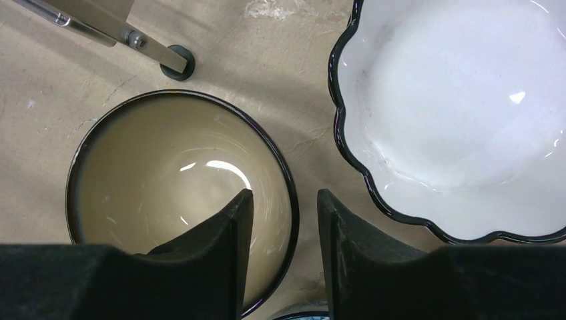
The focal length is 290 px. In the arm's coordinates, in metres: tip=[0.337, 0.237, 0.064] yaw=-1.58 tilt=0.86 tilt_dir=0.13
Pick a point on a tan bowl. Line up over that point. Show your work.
Tan bowl: pixel (175, 150)
Going straight down, the gripper lands at: (285, 194)
Offset right in the picture ≈ -0.068 m
Offset up in the picture ≈ 0.023 m
Picture right, in the arm's axes = (cos(yaw), sin(yaw)) = (cos(-1.58), sin(-1.58)) = (-0.009, -1.000)
Picture up, in the arm's axes = (-sin(yaw), cos(yaw)) = (1.000, -0.009)
Move = offset right × picture right + offset up × picture up = -0.068 × (-0.009, -1.000) + 0.023 × (1.000, -0.009) = (0.024, 0.068) m
Target = tip + move = (0.337, 0.237) + (0.024, 0.068) = (0.361, 0.305) m
Distance to move = √(0.024² + 0.068²) = 0.072 m
Lined up already (within 0.02 m)? 0.072 ≥ 0.02, so no
